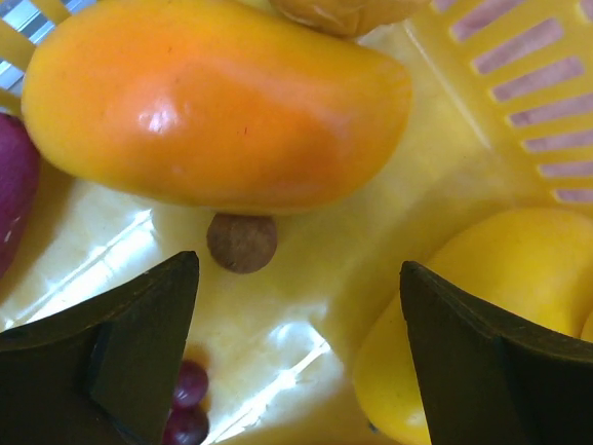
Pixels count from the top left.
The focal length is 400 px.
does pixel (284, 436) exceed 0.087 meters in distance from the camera Yes
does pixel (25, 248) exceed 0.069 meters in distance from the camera Yes
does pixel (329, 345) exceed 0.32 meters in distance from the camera No
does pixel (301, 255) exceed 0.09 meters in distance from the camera Yes
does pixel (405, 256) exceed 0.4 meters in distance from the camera No
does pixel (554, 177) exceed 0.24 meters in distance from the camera No
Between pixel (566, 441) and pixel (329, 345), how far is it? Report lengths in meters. 0.127 meters
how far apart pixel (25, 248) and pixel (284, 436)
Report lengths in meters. 0.138 meters
